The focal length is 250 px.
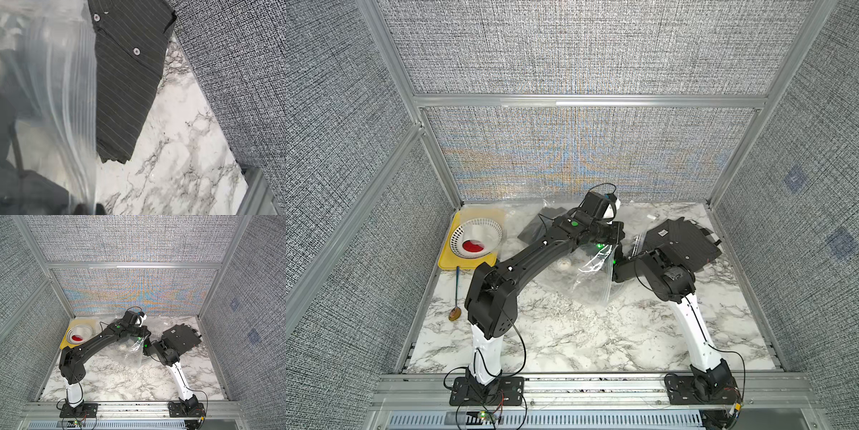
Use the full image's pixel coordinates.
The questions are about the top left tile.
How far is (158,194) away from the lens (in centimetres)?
43.3

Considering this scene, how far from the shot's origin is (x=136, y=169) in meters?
0.408

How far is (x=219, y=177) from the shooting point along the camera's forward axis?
0.565 metres

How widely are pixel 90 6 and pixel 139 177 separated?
0.848ft

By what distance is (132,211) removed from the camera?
0.388 metres

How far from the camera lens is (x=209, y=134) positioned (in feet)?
1.857

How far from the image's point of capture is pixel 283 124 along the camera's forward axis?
0.598 metres

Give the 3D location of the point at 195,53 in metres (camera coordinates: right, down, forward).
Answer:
(0.117, -0.123, 0.620)

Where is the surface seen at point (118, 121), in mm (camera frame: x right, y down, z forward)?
(-37, 18, 351)

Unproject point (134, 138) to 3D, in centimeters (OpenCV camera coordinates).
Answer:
(-1.5, 4.0, 36.7)

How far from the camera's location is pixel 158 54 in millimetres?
419

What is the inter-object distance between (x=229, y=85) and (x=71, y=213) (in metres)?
0.563

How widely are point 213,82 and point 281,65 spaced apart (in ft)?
0.444

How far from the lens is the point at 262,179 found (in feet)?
2.218

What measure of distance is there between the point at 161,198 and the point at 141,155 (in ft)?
0.240

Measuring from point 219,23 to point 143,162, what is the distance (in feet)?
1.071

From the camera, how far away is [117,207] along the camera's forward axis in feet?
1.213
